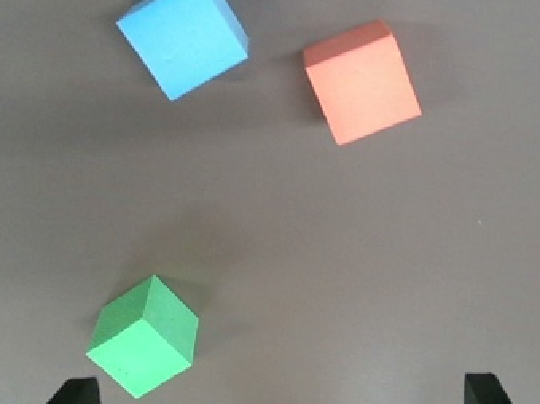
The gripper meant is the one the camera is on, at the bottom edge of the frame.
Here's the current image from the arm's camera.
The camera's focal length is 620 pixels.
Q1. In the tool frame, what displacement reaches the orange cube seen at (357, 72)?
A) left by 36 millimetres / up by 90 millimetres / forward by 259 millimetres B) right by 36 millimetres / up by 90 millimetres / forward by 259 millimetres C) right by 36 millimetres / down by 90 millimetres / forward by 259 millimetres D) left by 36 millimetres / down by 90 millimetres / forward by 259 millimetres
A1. B

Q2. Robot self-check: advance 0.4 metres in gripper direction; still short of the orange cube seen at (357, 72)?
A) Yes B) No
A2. B

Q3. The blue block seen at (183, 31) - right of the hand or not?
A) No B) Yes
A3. A

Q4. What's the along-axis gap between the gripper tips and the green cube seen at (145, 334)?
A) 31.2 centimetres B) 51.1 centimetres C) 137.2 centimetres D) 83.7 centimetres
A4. A

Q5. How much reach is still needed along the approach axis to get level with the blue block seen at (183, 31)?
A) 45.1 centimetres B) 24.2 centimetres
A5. B

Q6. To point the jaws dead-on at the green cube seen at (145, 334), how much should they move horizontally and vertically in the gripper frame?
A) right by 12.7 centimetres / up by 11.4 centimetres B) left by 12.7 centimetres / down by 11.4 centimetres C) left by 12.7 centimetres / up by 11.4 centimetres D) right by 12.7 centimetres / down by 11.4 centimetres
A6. B

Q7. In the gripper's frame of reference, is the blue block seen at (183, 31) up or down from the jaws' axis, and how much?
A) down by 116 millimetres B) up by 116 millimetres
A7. B

